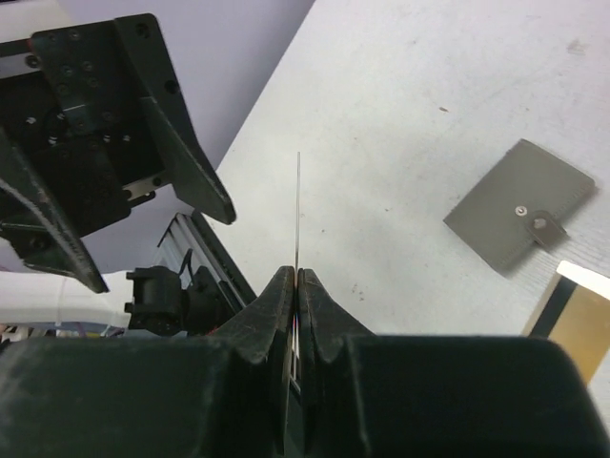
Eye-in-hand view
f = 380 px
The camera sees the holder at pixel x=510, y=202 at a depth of 33.3 centimetres.
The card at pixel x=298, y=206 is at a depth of 55.4 centimetres.
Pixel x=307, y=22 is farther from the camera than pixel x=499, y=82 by 29.4 centimetres.
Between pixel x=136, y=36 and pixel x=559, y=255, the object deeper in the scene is pixel x=559, y=255.
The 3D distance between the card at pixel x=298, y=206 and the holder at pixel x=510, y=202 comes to 29.3 centimetres.
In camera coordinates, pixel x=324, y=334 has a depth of 8.0 centimetres.
